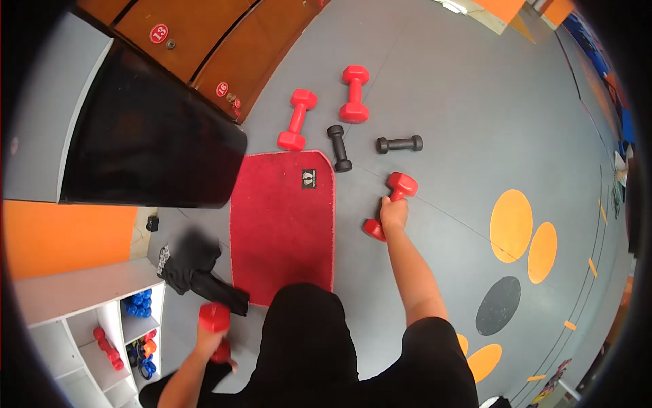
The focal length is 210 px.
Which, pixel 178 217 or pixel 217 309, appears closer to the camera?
pixel 217 309

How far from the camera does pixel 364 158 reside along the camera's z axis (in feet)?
2.198

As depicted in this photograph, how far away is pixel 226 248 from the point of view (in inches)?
27.93

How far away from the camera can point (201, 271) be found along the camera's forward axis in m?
0.689

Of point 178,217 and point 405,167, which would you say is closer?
point 405,167

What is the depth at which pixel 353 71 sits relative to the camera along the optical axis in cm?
59.4

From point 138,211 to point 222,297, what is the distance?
56.0 cm

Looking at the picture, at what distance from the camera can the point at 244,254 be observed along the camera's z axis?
69.7 centimetres

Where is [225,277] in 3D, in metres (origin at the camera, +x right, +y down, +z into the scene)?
(-0.382, 0.280, 0.716)

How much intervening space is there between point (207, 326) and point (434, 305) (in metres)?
0.502

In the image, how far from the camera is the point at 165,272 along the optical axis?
669 mm

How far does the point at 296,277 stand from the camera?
26.23 inches

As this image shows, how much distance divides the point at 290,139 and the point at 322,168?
139 mm

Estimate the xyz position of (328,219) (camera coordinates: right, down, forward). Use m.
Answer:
(0.017, 0.045, 0.667)

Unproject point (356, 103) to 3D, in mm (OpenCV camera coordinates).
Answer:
(105, -322, 598)

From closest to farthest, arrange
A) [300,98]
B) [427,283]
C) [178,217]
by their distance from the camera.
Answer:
[427,283] → [300,98] → [178,217]

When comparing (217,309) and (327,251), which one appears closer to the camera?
(217,309)

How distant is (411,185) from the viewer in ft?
1.874

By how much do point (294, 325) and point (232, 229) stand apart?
17.56 inches

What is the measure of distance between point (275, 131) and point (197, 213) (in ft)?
1.481

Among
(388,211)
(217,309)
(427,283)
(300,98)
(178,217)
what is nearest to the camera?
(427,283)

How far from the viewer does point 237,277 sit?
0.698m

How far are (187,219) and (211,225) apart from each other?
147 mm
